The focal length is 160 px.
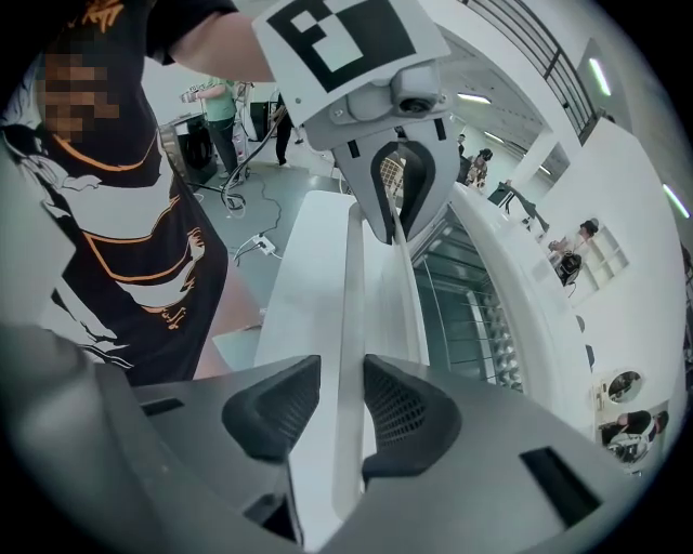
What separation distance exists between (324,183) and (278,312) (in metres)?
2.105

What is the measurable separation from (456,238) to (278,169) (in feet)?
8.277

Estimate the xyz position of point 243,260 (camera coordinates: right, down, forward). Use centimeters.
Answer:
(-78.3, -11.5, 112.8)

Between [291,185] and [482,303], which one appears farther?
[291,185]

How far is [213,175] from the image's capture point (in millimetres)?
1620

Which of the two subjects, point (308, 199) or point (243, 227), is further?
point (243, 227)

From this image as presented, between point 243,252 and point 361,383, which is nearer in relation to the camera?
point 361,383

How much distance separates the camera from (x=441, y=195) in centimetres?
11.5

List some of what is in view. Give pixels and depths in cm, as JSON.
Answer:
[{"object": "long white door handle", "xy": [349, 303], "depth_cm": 12.1}]

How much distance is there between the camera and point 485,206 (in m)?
0.161

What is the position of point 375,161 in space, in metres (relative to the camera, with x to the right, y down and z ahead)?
(0.021, -0.082, 0.103)

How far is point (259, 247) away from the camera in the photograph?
3.992ft

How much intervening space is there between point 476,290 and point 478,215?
298 mm

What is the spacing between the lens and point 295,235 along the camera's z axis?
17.13 inches

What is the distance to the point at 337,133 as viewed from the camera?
0.294ft

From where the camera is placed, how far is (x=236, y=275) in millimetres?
397

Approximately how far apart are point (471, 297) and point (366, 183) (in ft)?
1.275

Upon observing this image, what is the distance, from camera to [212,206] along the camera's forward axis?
4.430 ft
